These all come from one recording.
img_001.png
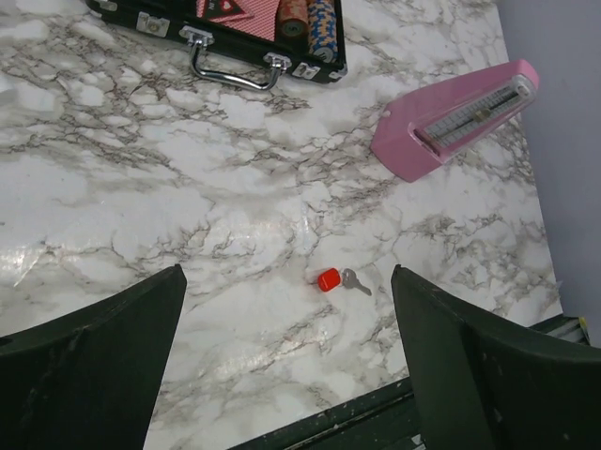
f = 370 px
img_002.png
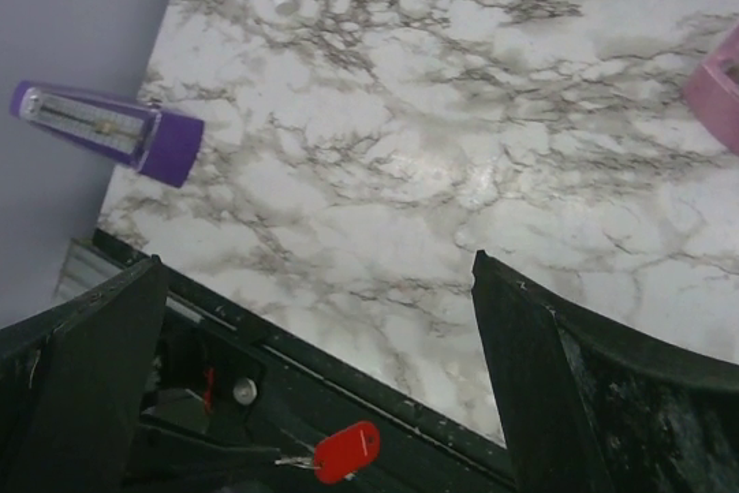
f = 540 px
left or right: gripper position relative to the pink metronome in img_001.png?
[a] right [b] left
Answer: b
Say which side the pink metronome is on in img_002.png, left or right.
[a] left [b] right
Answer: b
